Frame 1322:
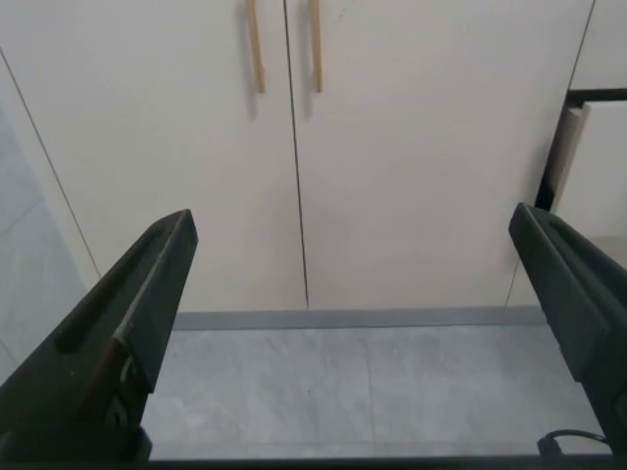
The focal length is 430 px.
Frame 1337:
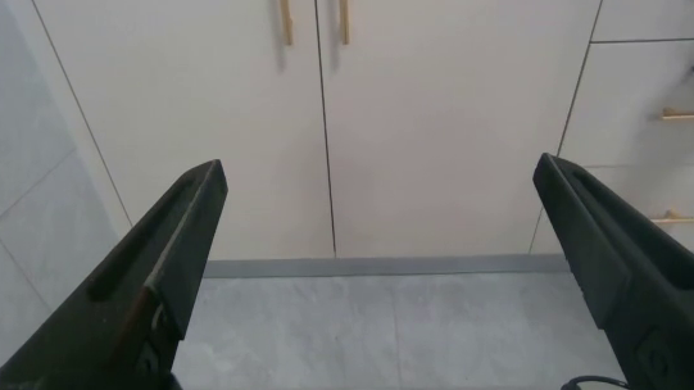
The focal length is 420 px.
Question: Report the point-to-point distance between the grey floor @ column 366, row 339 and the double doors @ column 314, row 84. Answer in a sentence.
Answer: I'd say 537 mm.

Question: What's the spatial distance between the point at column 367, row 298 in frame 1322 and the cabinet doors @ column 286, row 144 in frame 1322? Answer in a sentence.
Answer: The distance is about 383 mm.

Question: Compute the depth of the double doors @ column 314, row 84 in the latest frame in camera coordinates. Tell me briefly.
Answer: Roughly 670 mm.

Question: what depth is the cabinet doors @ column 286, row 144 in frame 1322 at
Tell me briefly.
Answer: Roughly 685 mm from the viewpoint.

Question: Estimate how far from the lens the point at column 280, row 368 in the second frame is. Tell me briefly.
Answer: Roughly 837 mm.

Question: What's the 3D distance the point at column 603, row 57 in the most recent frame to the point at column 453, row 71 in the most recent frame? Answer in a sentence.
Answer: My estimate is 240 mm.

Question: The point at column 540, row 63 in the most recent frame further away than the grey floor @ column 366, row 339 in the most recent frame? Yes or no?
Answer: no

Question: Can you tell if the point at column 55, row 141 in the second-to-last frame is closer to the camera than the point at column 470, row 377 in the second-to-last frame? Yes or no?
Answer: yes

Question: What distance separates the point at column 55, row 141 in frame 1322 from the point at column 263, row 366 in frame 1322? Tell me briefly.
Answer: About 584 mm, straight-line.

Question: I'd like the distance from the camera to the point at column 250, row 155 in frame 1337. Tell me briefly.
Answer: About 749 mm.

